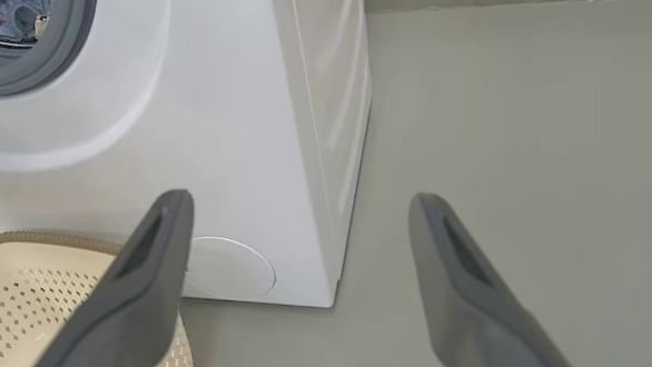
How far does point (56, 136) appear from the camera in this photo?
490mm

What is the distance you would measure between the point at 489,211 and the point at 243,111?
371mm

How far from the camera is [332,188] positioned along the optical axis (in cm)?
54.1

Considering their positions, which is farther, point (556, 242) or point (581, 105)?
point (581, 105)

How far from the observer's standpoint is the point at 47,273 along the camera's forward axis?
0.579 meters

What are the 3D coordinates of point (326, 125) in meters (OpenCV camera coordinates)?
(0.000, -0.056, 0.519)

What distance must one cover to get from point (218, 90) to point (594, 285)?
42.7cm

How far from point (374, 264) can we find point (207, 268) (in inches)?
7.51

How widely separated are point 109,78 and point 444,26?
0.765 m

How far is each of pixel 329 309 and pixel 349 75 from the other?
26.7 centimetres

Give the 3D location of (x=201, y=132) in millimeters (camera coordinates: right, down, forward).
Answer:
(-102, -42, 438)

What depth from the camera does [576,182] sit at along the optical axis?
689 mm

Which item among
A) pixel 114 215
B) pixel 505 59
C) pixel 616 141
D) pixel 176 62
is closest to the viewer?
pixel 176 62

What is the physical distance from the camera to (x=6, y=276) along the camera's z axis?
1.902ft

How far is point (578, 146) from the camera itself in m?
0.738

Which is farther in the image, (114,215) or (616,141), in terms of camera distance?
(616,141)

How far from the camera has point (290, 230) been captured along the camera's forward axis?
50.1 centimetres

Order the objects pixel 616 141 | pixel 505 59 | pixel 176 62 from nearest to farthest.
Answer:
1. pixel 176 62
2. pixel 616 141
3. pixel 505 59

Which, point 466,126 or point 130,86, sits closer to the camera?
point 130,86

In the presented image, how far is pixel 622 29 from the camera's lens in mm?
948

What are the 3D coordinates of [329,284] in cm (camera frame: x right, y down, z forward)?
(0.3, 9.7, 54.9)

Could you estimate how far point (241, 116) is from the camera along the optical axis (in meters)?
0.420

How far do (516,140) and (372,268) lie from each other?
29.1 centimetres
